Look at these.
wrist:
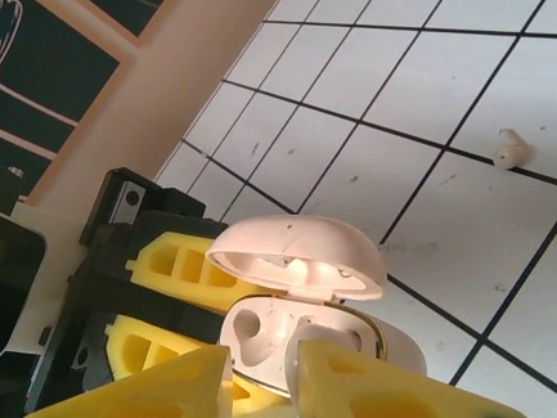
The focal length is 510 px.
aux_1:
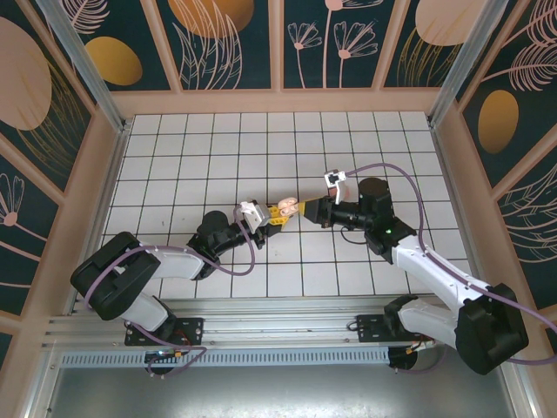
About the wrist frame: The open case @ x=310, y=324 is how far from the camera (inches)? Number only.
5.0
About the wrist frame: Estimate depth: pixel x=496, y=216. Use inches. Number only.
12.5
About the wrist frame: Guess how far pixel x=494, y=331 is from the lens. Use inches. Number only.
11.3
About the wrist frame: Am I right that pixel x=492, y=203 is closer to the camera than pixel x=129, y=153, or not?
Yes
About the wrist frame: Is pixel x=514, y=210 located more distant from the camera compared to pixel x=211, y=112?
No
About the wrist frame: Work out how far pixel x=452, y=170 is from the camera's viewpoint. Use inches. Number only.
14.1
